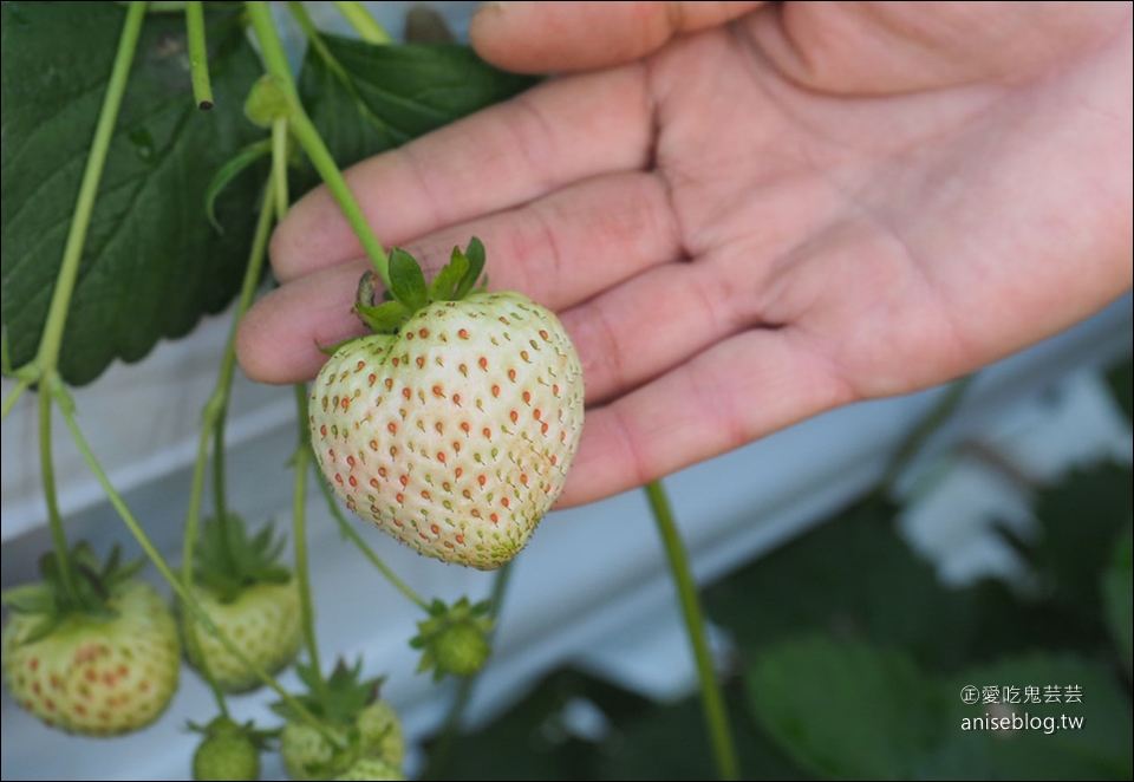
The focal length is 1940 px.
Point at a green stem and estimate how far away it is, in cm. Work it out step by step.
Position in the image: (214, 428)
Opposite edges: (219, 706), (271, 182)
Apparent span = sqrt((271 - 219)^2 + (706 - 182)^2) = 527 px
Physical span: about 9.1 cm
Distance = focal length * physical span / apparent span = 1940 * 9.1 / 527 = 33.5 cm
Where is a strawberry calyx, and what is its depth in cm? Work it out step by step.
Position in the image: (416, 287)
Opposite edges: (354, 313), (483, 260)
Apparent span = sqrt((483 - 354)^2 + (313 - 260)^2) = 139 px
Physical span: about 2.2 cm
Distance = focal length * physical span / apparent span = 1940 * 2.2 / 139 = 30.7 cm
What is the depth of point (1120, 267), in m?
0.39
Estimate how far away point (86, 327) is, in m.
0.35
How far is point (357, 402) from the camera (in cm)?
29.3
